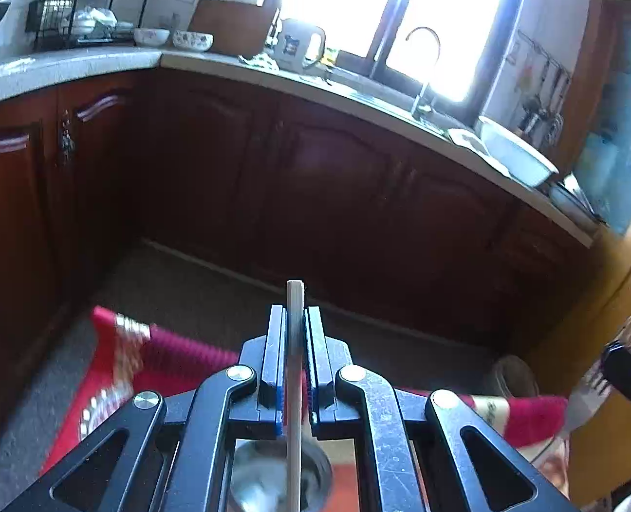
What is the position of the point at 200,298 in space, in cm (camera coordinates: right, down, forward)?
(-41.0, 15.5, 101.8)

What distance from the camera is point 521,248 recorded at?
2.963 feet

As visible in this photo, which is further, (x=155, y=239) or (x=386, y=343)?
(x=386, y=343)

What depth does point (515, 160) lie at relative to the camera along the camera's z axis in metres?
0.833

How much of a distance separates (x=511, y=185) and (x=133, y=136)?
1196 millimetres

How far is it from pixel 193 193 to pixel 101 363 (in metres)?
0.745

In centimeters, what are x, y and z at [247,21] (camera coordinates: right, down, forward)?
(-27.5, -102.4, 98.9)

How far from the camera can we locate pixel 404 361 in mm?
1118

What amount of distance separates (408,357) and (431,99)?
105.3cm

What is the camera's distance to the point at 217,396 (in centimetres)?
6.9

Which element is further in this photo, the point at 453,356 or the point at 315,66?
the point at 453,356

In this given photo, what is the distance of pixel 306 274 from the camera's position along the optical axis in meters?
1.093

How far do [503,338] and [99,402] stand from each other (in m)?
1.467

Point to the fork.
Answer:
(598,384)

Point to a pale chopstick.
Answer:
(294,418)

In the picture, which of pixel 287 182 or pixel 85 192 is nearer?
pixel 85 192

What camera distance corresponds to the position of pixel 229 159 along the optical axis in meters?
0.854

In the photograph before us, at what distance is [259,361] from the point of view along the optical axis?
0.088 meters

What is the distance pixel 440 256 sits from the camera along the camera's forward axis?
97.8cm
